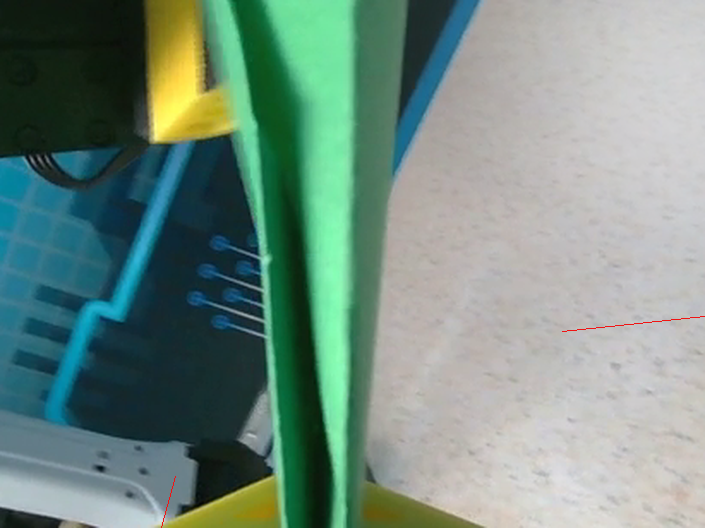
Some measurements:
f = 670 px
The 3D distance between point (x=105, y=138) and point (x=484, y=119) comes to 47.8 centimetres.
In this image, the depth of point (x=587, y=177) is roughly 44.6 centimetres.
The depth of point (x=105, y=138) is 15.5 centimetres.
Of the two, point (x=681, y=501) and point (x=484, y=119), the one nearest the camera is point (x=681, y=501).
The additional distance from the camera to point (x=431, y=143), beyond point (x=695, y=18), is 25.5 centimetres.
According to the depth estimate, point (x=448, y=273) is 55.7 centimetres from the camera.
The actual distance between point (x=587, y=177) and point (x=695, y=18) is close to 11.0 centimetres.
